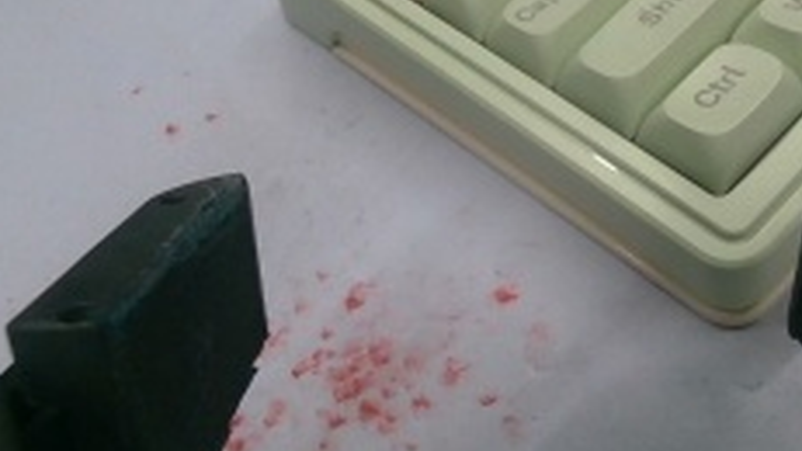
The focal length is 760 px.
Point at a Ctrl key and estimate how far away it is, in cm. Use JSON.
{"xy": [727, 112], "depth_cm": 11.5}
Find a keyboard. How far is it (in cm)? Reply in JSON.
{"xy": [692, 29], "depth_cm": 12.4}
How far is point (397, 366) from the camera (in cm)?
14.5
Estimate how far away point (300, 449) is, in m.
0.14
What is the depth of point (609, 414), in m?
0.13
